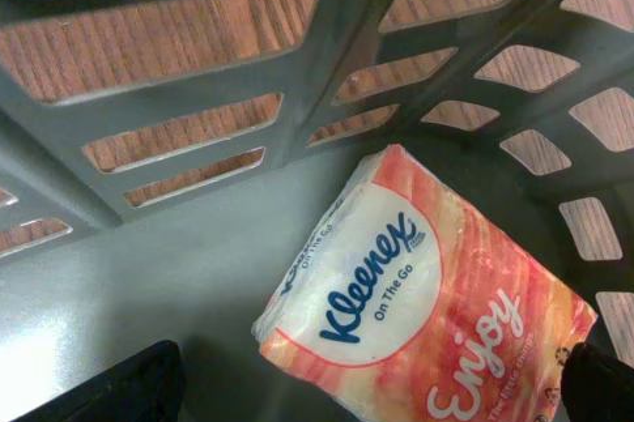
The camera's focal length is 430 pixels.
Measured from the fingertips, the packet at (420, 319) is 1.8 cm away.
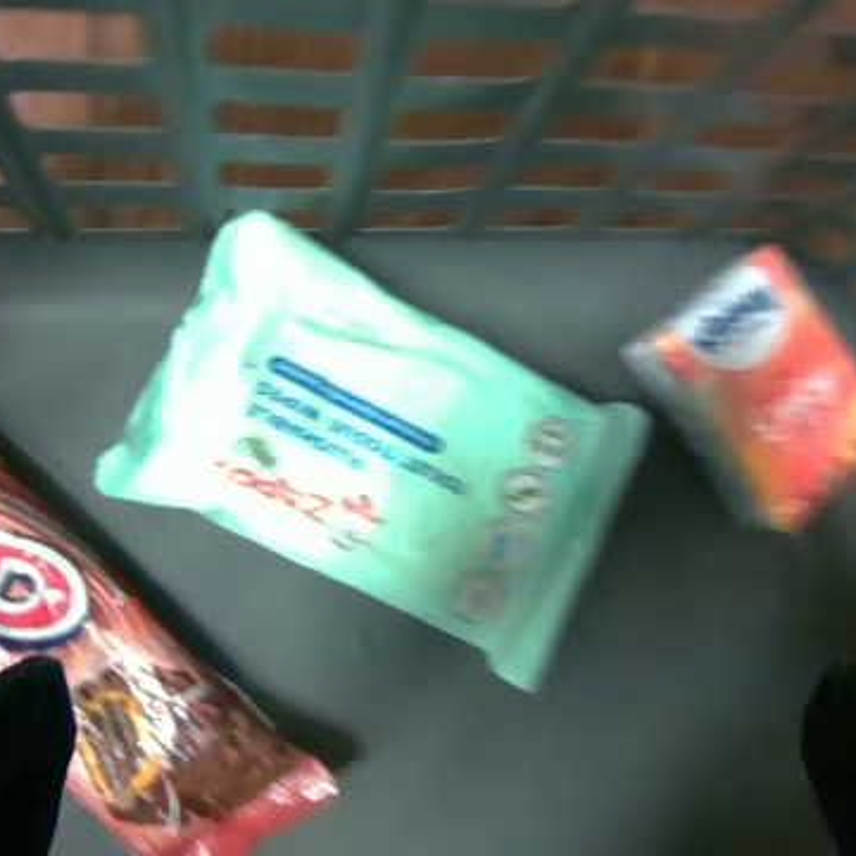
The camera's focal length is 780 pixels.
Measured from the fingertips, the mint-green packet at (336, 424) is 11.5 cm away.
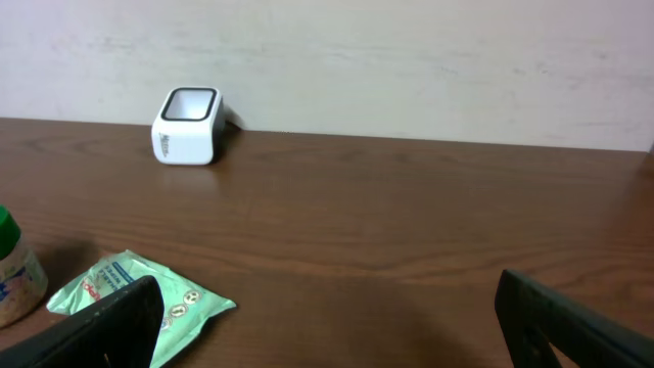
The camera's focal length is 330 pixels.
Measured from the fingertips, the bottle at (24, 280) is 29.2 cm away.
